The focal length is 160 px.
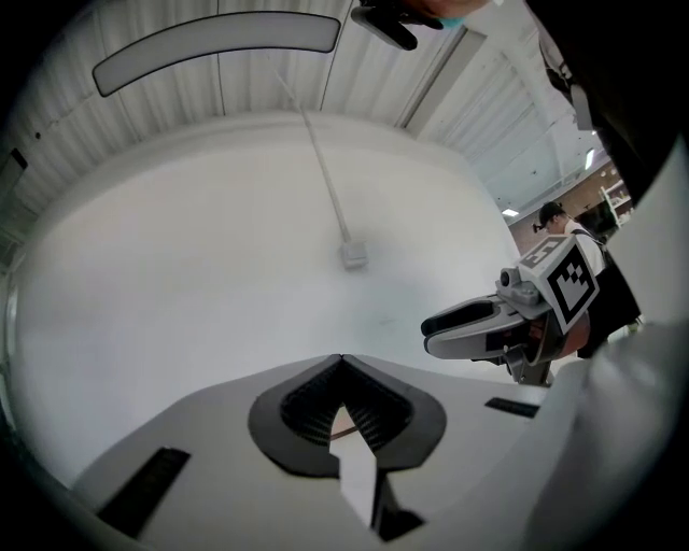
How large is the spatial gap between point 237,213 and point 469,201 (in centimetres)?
158.4

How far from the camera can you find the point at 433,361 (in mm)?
572

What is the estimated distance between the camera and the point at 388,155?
0.903 m

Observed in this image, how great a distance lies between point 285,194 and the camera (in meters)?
0.611

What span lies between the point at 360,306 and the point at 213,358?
0.502 meters

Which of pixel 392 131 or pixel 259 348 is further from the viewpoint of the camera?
pixel 392 131

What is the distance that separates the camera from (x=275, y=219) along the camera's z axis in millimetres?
567

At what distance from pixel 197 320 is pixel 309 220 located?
52.1cm

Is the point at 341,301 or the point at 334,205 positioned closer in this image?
the point at 341,301

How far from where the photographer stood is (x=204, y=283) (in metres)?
0.437

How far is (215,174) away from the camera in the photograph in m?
0.555

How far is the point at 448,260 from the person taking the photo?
756 millimetres

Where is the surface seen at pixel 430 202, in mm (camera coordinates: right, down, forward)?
(525, -438, 861)

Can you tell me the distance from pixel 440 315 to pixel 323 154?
3.006 ft

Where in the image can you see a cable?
(353, 256)

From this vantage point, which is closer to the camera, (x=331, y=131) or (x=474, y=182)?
(x=331, y=131)

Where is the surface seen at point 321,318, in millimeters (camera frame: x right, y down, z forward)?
(-67, 136, 510)

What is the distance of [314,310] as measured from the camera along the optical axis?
0.511 meters
